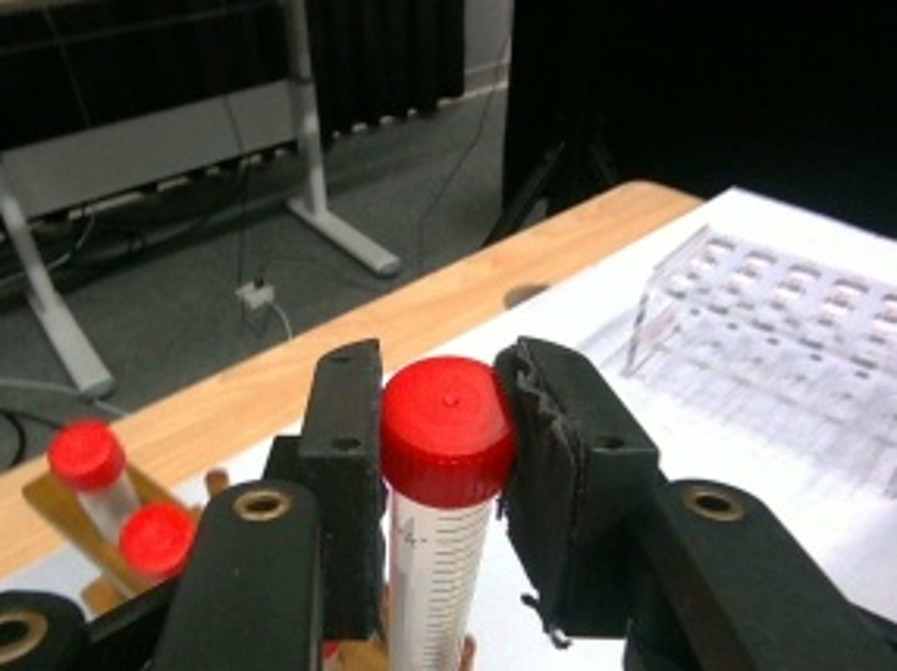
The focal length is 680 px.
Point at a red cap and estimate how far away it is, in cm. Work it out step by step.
Position in the image: (450, 443)
Endpoints: (446, 359), (446, 506)
Size in pixels = 506 − 359 = 147 px
True size ≈ 2.0 cm
Depth = focal length × true size ÷ size in pixels = 680 × 2.0 ÷ 147 = 9.3 cm
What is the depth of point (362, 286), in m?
1.670
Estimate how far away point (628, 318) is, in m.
0.475
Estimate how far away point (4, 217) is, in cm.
144.3
